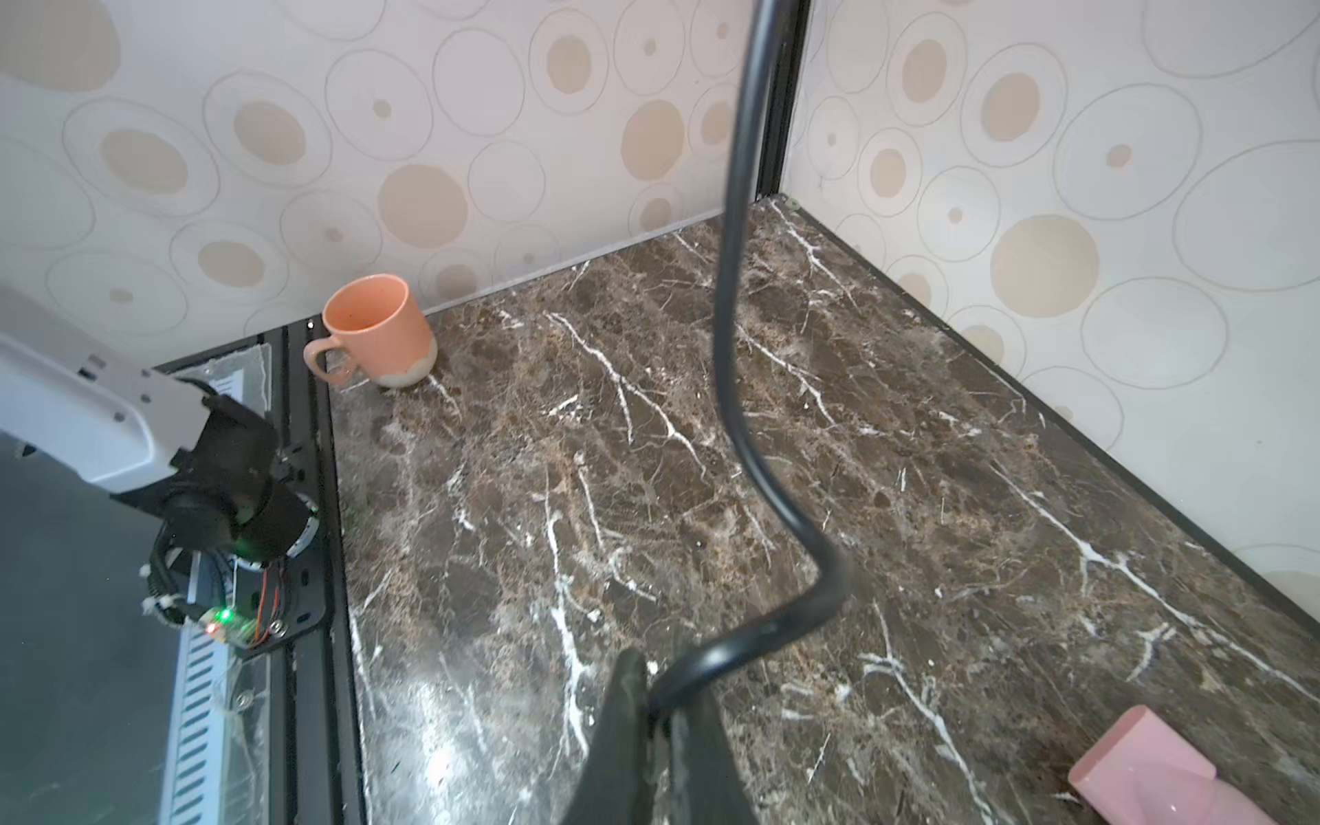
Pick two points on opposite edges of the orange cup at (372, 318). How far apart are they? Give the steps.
Real span: about 11.0 cm
Edge pixels: (369, 377), (375, 274)
Span in the image = sqrt((375 - 369)^2 + (377 - 274)^2) = 103 px
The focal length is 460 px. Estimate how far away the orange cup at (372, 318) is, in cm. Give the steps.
Depth = focal length * real span / span in the image = 460 * 11.0 / 103 = 49.1 cm
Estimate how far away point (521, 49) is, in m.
0.54
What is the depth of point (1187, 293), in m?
0.41
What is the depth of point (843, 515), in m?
0.44
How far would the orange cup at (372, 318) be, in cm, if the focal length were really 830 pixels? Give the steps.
Depth = focal length * real span / span in the image = 830 * 11.0 / 103 = 88.6 cm
